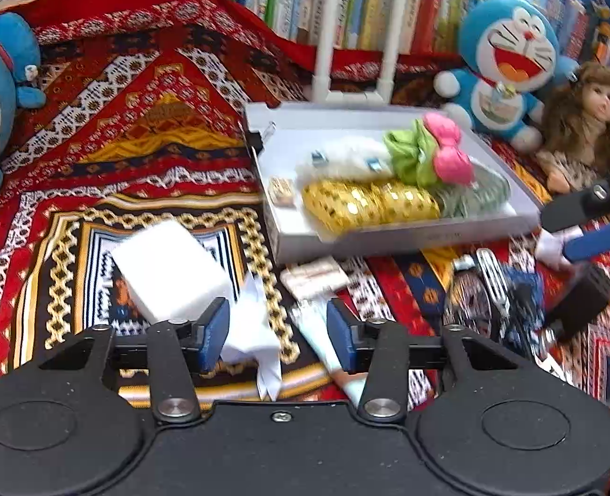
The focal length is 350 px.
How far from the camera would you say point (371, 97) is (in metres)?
0.491

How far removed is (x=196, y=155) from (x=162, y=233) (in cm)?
17.9

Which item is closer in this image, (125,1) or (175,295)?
(175,295)

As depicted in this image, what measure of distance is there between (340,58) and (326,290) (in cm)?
37.5

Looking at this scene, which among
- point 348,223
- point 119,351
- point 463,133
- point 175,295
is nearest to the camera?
point 119,351

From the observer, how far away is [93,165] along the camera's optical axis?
319 mm

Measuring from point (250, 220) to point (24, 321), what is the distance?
0.202 m

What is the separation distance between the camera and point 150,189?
30.0 centimetres

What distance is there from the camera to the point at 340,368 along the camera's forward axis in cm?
20.6

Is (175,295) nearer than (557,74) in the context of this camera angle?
Yes

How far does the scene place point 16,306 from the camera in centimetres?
19.0

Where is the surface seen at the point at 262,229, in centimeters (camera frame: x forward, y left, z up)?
(29.1, 3.5, 1.6)

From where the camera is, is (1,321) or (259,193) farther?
(259,193)

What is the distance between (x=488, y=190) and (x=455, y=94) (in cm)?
24.9

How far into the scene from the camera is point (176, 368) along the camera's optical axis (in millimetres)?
73

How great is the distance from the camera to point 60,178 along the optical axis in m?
0.297

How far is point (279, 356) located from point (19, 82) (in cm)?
39.7

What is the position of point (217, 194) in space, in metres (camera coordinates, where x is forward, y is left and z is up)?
(0.309, 0.079, 0.048)

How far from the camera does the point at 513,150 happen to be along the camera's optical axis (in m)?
0.498

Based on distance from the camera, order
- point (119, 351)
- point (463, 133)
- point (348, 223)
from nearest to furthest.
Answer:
point (119, 351)
point (348, 223)
point (463, 133)

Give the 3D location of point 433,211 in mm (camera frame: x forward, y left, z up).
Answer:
(282, -108, 29)

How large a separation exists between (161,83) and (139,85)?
0.027 meters

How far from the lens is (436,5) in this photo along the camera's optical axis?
420 millimetres
